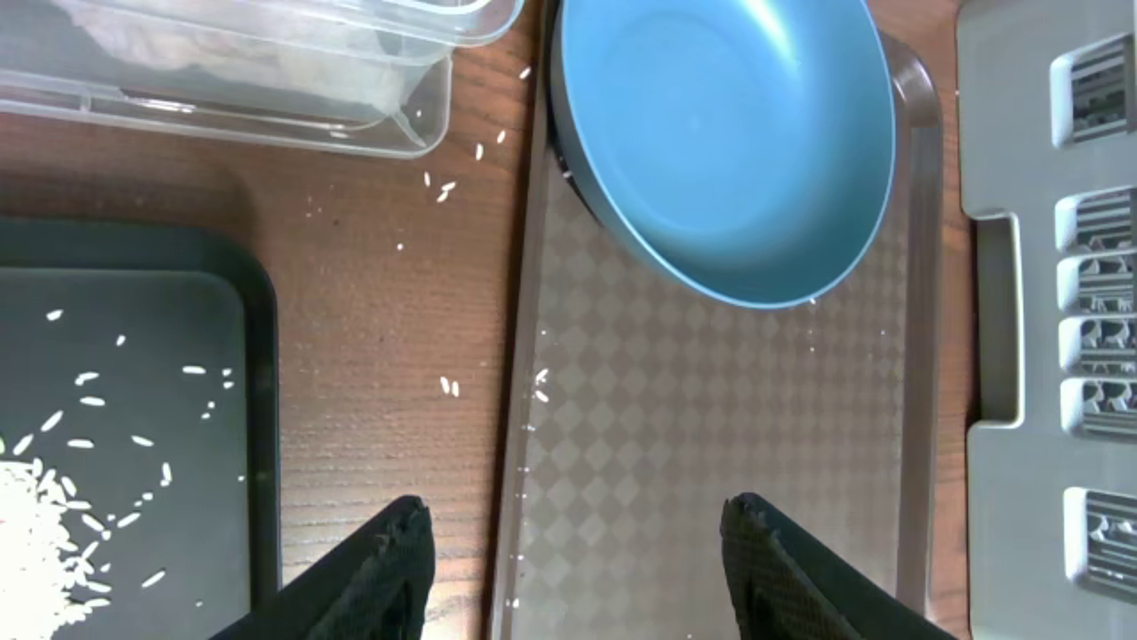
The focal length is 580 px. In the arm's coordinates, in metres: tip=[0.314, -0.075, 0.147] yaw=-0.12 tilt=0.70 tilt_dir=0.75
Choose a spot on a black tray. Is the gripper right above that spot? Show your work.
Black tray: pixel (160, 285)
Where the gripper would land: (383, 423)
Error right in the picture ~ -0.076 m
Error up in the picture ~ 0.051 m
Picture right, in the arm's axes = (cos(yaw), sin(yaw)) = (cos(-0.12), sin(-0.12)) = (0.993, -0.120)
Picture up, in the arm's axes = (-sin(yaw), cos(yaw)) = (0.120, 0.993)
Move = error right * picture right + error up * picture up = -0.076 * (0.993, -0.120) + 0.051 * (0.120, 0.993) = (-0.069, 0.060) m
Goal = tip + move = (0.314, -0.075) + (-0.069, 0.060) = (0.245, -0.015) m
Distance to move = sqrt((-0.069)**2 + 0.060**2) = 0.091 m
Lined up (within 0.02 m)? 0.091 >= 0.02, so no
